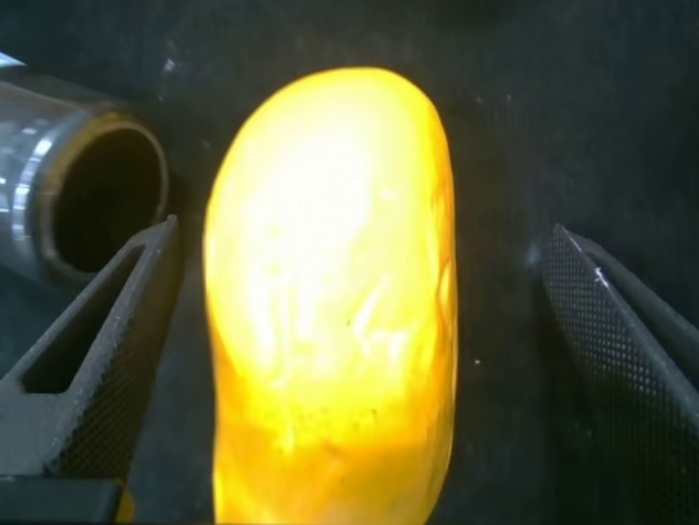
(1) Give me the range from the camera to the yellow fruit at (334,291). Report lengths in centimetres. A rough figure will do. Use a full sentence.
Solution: The camera sees the yellow fruit at (334,291) at a depth of 9 cm.
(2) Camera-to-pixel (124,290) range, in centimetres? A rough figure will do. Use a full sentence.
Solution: Pixel (124,290) sits 10 cm from the camera.
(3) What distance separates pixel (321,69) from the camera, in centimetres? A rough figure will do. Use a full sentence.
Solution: The range from the camera to pixel (321,69) is 15 cm.
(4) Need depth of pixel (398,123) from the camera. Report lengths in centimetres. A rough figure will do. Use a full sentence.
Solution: Pixel (398,123) lies at roughly 10 cm from the camera.
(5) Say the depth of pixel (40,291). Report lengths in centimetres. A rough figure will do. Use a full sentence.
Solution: The depth at pixel (40,291) is 14 cm.
